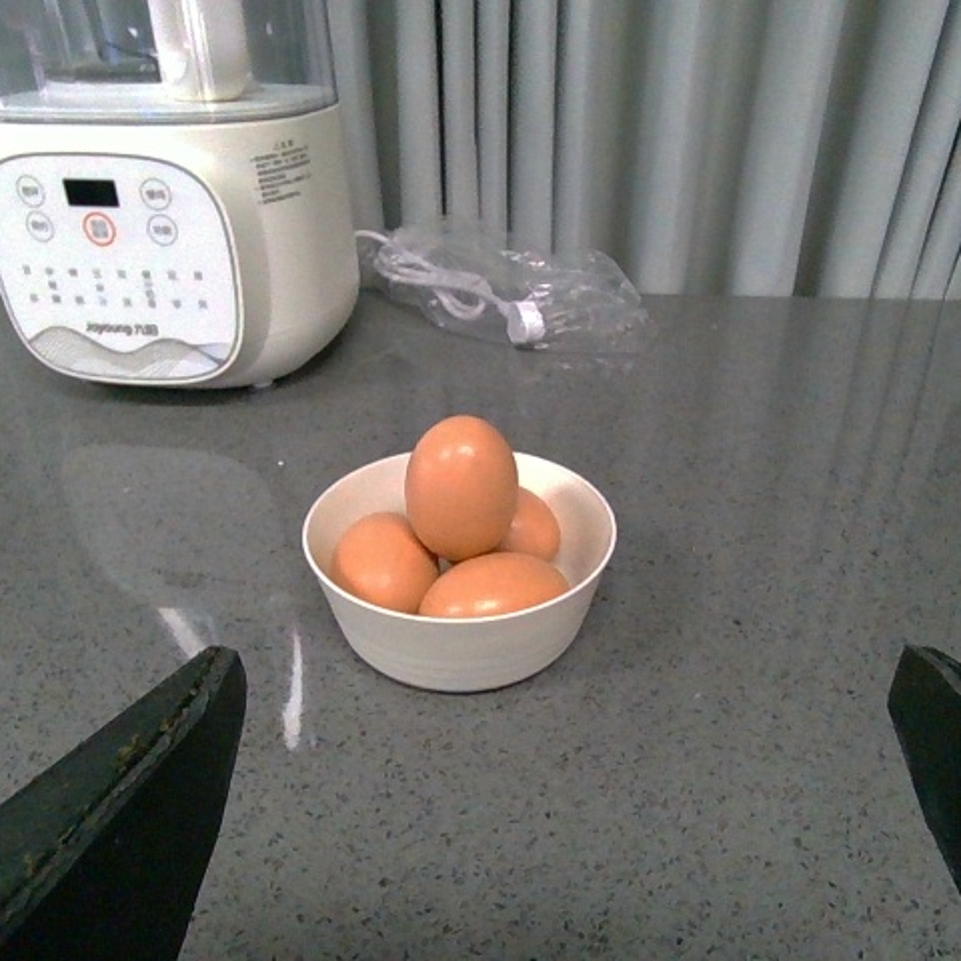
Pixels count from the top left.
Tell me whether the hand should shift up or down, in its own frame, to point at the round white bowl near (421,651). The gripper should go down.
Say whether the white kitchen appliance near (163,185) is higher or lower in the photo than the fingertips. The white kitchen appliance near (163,185) is higher in the photo.
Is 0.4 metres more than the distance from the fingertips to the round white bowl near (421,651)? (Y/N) Y
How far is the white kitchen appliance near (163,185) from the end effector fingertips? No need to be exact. 41 centimetres, roughly.
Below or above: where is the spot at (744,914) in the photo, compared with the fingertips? In the photo, the spot at (744,914) is below the fingertips.
